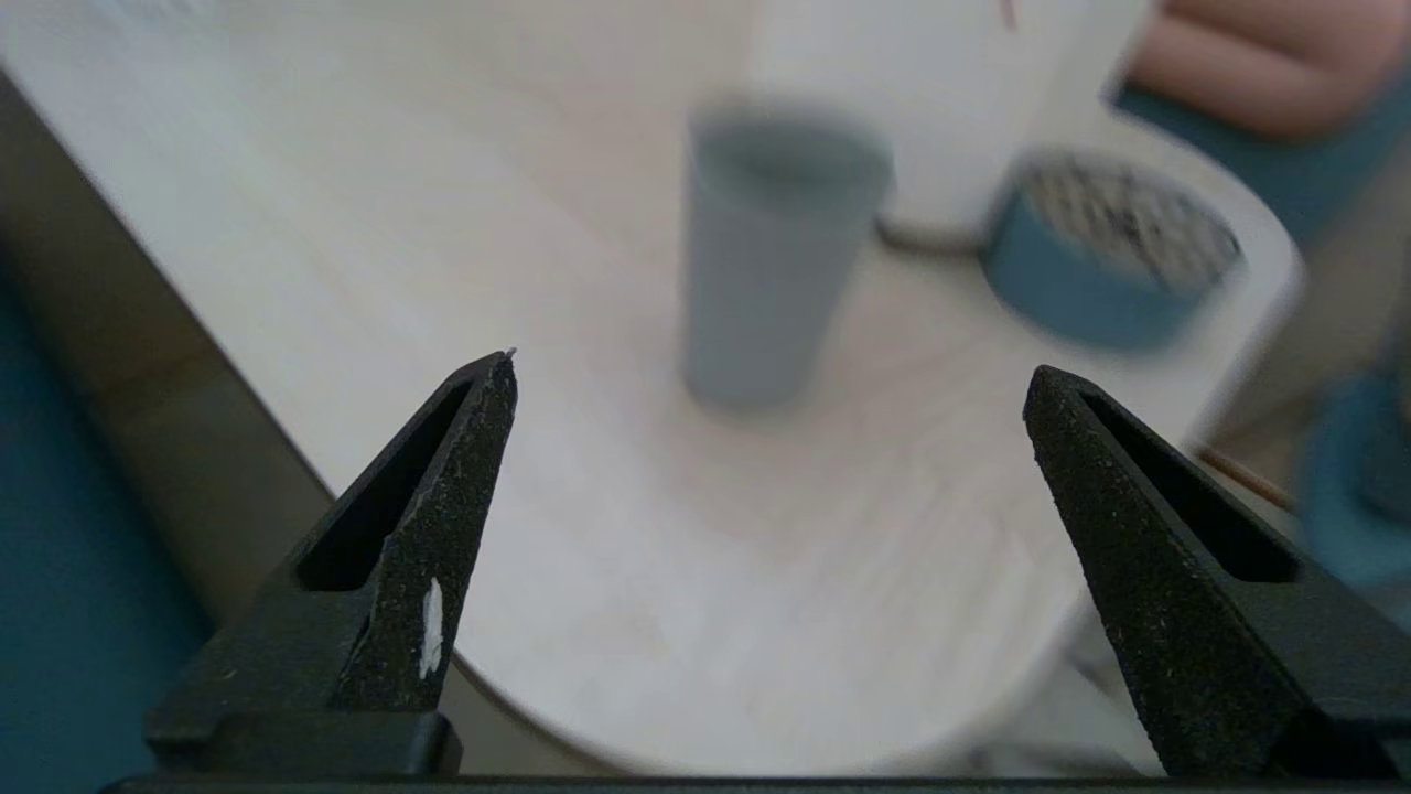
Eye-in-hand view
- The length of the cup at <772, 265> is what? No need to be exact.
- approx. 12cm
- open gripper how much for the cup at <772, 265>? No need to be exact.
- approx. 7cm
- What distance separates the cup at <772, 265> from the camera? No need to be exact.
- approx. 26cm
